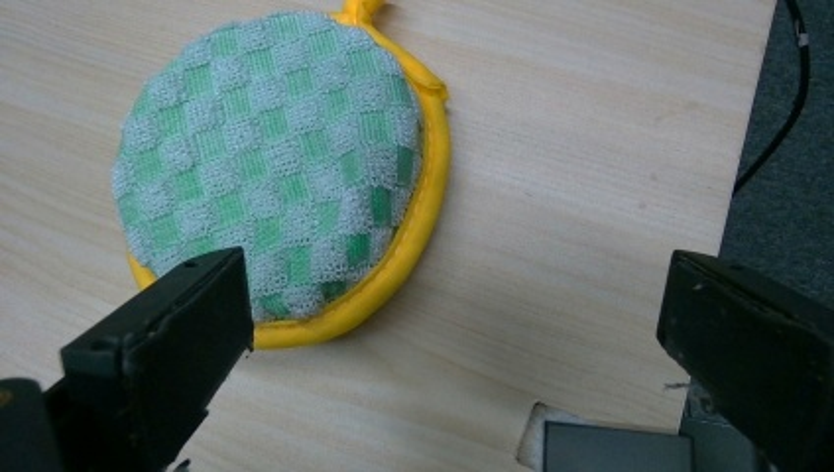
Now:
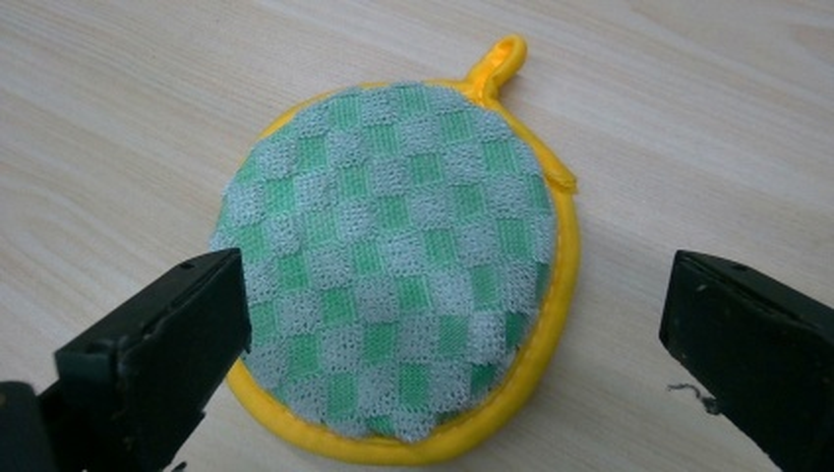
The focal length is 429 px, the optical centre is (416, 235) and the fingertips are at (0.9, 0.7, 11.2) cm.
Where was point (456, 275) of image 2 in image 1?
[329, 166]
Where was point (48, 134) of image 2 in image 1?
out of view
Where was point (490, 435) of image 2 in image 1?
[380, 309]
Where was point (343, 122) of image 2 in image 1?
[224, 52]
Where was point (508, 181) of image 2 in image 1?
[370, 82]
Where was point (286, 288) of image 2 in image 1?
[183, 200]
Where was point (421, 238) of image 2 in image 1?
[299, 141]
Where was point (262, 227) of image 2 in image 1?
[158, 150]
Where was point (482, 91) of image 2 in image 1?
[356, 16]
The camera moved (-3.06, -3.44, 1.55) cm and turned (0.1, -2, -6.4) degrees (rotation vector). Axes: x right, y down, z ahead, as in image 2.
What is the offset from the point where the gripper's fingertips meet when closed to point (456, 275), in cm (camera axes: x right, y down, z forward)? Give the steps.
Same point in image 1: (329, 166)
Lens distortion: small
Without the rotation = (329, 166) rotated by (-0.1, 2, 6.4) degrees = (353, 159)
Parallax in y = 159 - 275 = -116 px
Pixels from centre = 159 - 235 = -76 px
Depth = (focal length * move down - pixels from centre * move ahead) / parallax = (429 * (-3.44) - (-76) * 1.55) / (-116) = (-1475.76 - (-117.8)) / (-116) = -1357.96 / (-116) = 11.7 cm
Right of the camera = (x - centre x) * depth / focal length = (456 - 416) * 11.7 / 429 = 1.1 cm
Down from the camera = (y - centre y) * depth / focal length = (275 - 235) * 11.7 / 429 = 1.1 cm
From the fingertips = (right, down, depth) - fingertips = (1.1, 1.1, 11.7) - (0.9, 0.7, 11.2) = (0.2, 0.4, 0.5) cm
Is that point where the fingertips would close? yes
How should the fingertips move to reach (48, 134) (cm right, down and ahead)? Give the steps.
Same point in image 1: out of view, so can't triangulate
Depth by eye: about 18.1 cm
Right of the camera: about -15.7 cm
Down from the camera: about -4.3 cm
From the fingertips = (right, down, depth) - fingertips = (-15.7, -4.3, 18.1) - (0.9, 0.7, 11.2) = (-16.6, -5.0, 6.9) cm
Is that point where the fingertips would close? no
